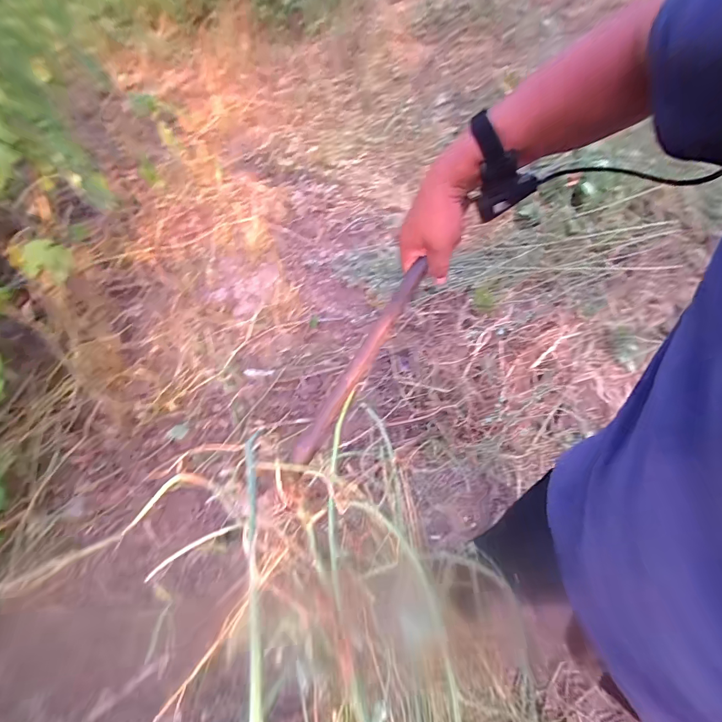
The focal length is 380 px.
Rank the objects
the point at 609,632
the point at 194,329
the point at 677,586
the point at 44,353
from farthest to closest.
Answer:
the point at 44,353
the point at 194,329
the point at 609,632
the point at 677,586

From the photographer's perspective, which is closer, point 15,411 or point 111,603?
point 111,603

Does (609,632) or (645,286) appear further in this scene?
(645,286)

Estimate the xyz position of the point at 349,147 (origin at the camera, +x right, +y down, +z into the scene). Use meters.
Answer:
(-0.061, -1.154, 2.051)

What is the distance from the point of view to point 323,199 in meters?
1.842

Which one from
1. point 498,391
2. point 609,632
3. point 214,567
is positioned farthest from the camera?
point 498,391

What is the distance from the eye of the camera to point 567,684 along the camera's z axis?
89.7 centimetres

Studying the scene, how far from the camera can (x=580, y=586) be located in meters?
0.422

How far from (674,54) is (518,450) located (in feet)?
3.603

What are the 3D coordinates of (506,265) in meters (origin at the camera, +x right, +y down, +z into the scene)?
(0.582, -0.379, 1.511)

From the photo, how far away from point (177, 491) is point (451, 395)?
3.060ft

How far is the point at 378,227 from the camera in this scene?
5.660 ft

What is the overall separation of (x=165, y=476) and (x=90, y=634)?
0.426 m

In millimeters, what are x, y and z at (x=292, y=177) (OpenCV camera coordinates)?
(-354, -952, 1967)

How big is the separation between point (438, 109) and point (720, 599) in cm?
246.8

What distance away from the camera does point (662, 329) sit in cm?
135.5

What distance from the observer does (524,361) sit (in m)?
1.323

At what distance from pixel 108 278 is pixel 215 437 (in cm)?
87.2

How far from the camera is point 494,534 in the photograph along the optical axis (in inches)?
24.98

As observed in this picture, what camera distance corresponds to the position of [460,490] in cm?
115.9

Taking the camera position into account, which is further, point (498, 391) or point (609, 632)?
point (498, 391)

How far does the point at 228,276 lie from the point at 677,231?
1790 millimetres

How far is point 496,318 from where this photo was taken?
4.770 feet
